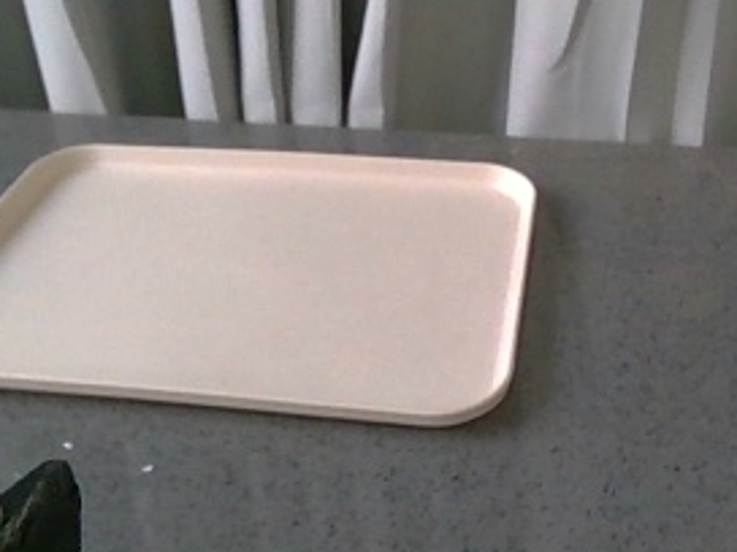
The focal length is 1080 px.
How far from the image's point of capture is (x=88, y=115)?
77.8 cm

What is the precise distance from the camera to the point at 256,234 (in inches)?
24.22

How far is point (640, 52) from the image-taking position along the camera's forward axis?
0.64 meters

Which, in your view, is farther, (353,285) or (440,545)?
(353,285)

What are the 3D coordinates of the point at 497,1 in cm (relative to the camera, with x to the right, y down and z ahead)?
(8.2, -17.5, 67.9)

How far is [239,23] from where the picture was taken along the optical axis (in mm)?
705

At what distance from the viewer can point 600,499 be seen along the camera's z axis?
432 millimetres

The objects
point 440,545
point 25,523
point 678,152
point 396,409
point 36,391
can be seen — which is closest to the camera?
point 25,523

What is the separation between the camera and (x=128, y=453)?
1.549ft

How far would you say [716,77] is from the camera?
648 millimetres

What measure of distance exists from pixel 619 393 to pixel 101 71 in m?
0.45

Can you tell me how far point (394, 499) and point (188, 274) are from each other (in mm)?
203

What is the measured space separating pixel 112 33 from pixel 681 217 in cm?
40.7

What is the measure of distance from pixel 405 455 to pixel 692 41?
0.34 metres

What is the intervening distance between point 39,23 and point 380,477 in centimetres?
45.0

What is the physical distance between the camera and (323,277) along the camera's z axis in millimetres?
576

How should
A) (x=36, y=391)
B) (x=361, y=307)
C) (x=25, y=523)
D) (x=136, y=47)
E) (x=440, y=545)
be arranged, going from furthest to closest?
(x=136, y=47), (x=361, y=307), (x=36, y=391), (x=440, y=545), (x=25, y=523)

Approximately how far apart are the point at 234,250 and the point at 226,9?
192mm

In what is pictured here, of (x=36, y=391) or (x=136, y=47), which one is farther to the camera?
(x=136, y=47)

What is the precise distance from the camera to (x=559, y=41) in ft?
2.12

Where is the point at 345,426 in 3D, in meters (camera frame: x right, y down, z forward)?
(-0.009, 0.066, 0.478)

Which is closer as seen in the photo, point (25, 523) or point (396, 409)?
point (25, 523)

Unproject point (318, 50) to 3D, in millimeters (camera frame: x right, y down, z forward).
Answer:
(-31, -146, 698)
